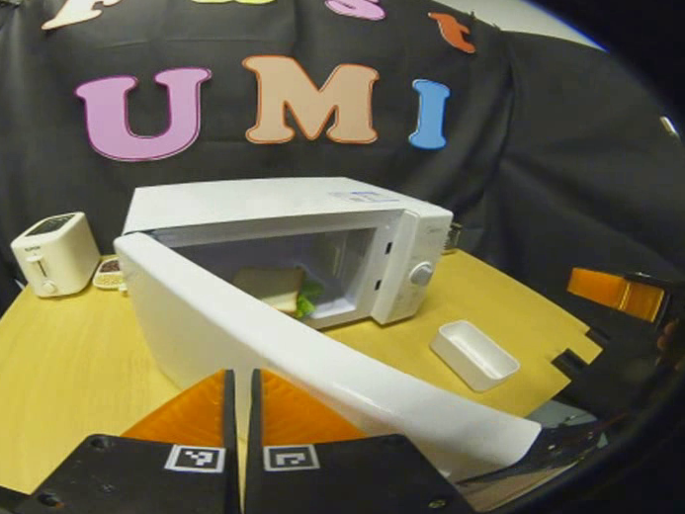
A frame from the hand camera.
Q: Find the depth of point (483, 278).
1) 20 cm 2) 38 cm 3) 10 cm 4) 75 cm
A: 4
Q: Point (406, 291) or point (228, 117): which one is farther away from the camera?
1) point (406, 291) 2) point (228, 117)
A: 2
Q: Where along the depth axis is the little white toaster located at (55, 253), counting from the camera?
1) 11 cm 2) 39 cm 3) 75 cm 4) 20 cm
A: 2
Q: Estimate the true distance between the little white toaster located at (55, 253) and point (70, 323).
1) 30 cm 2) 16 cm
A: 2
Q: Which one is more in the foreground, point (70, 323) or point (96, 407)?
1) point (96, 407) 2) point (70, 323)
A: 1
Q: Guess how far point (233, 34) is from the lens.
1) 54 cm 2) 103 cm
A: 1
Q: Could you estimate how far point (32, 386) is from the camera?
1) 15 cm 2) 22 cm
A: 2
